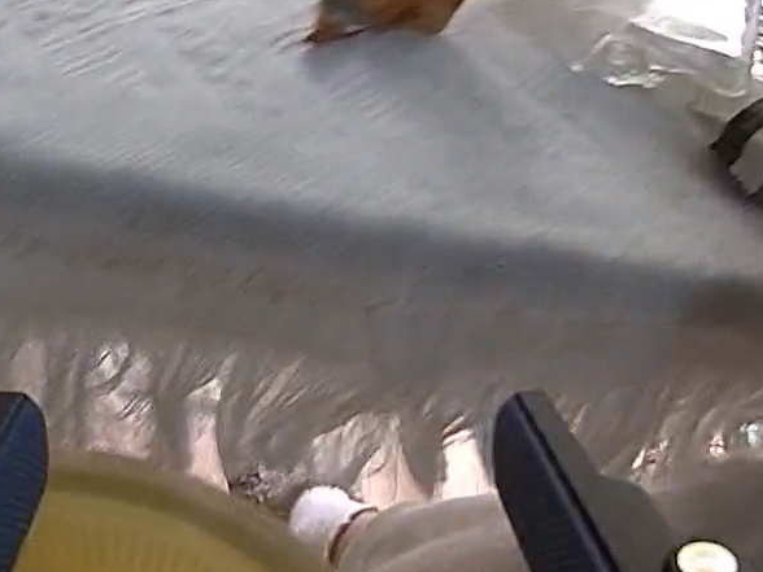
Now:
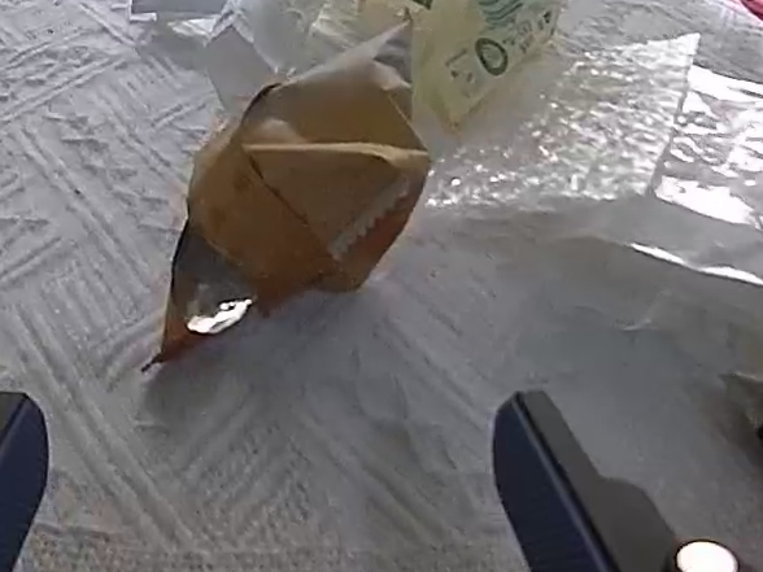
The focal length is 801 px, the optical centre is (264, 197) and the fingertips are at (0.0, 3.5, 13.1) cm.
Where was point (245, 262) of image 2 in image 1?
out of view
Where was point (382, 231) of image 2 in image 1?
out of view
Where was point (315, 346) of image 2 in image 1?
[413, 53]
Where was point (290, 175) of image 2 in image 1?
out of view
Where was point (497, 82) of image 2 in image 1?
out of view
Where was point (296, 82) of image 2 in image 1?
out of view
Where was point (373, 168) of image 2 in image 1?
out of view
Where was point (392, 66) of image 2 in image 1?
out of view
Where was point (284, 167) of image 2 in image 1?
out of view
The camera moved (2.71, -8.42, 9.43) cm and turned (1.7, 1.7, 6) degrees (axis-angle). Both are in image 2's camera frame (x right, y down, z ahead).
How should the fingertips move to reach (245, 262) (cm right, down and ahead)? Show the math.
In image 1: out of view, so can't triangulate
Depth by eye ≈ 19.6 cm
Right of the camera = (x - centre x) * depth / focal length = (245 - 264) * 19.6 / 801 = -0.5 cm
Down from the camera = (y - centre y) * depth / focal length = (262 - 197) * 19.6 / 801 = 1.6 cm
Offset = (right, down, depth) - fingertips = (-0.5, 1.6, 19.6) - (0.0, 3.5, 13.1) = (-0.5, -1.9, 6.5) cm
Between the fingers? no
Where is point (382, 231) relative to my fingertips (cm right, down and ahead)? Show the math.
In image 1: out of view, so can't triangulate
Depth by eye ≈ 19.0 cm
Right of the camera = (x - centre x) * depth / focal length = (382 - 264) * 19.0 / 801 = 2.8 cm
Down from the camera = (y - centre y) * depth / focal length = (231 - 197) * 19.0 / 801 = 0.8 cm
Offset = (right, down, depth) - fingertips = (2.8, 0.8, 19.0) - (0.0, 3.5, 13.1) = (2.8, -2.7, 5.9) cm
Between the fingers? no
